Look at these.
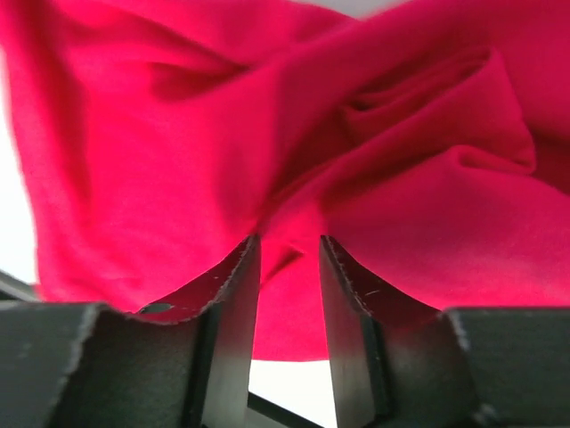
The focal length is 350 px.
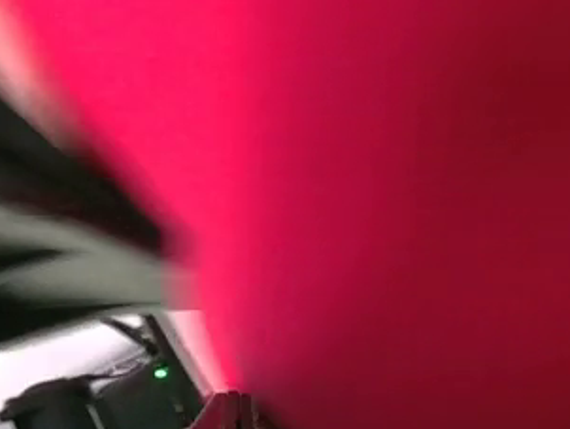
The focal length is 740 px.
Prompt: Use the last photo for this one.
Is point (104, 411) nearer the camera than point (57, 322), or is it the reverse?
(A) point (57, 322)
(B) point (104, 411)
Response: A

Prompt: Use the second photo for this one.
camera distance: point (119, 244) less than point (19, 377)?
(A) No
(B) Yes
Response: B

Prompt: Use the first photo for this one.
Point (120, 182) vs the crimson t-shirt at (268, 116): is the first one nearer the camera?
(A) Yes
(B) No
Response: B

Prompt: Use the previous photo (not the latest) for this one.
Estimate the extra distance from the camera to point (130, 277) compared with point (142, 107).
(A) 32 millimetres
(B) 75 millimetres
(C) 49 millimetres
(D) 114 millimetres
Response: B

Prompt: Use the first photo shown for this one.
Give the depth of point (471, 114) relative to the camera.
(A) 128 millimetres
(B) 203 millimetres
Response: A

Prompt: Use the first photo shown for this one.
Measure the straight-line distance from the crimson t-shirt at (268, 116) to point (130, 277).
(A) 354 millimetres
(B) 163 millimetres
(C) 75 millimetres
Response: B

